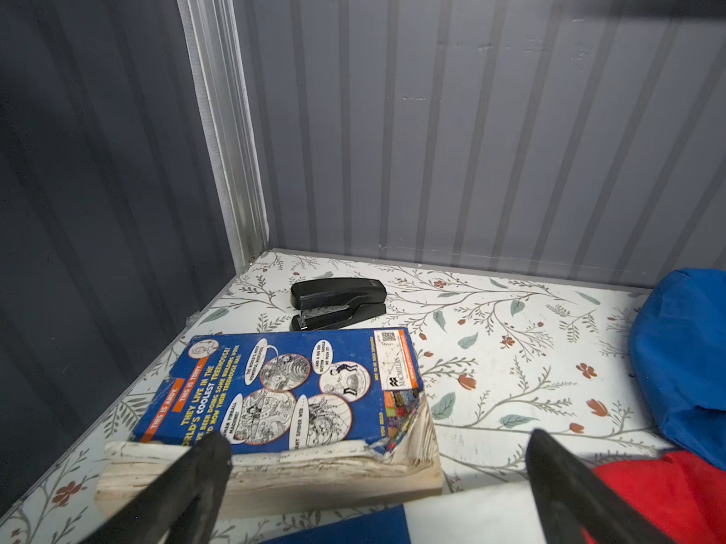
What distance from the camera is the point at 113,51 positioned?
0.901 ft

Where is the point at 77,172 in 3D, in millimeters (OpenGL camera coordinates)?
(-233, 76, -258)

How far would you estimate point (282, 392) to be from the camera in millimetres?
226

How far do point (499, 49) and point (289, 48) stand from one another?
0.806ft

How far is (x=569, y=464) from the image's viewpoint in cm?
7.4

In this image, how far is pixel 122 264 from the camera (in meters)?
0.306

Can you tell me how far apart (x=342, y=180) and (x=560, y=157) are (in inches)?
11.13

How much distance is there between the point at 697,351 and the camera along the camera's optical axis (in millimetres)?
246

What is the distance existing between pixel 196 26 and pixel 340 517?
1.520 feet

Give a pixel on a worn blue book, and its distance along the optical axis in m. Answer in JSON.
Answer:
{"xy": [298, 391], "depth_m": 0.228}

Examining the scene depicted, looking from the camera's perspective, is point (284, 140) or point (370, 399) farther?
point (284, 140)

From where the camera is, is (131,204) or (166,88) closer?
(131,204)

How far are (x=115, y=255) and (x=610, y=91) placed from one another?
1.770 feet

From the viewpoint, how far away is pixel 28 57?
22.0cm

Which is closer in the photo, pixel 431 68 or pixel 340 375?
pixel 340 375

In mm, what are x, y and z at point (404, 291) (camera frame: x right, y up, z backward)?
(53, -23, -380)

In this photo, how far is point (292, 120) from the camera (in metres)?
0.413

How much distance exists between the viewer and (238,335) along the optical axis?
0.929 feet

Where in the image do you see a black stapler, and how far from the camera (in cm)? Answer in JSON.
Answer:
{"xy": [339, 302], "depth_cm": 31.0}
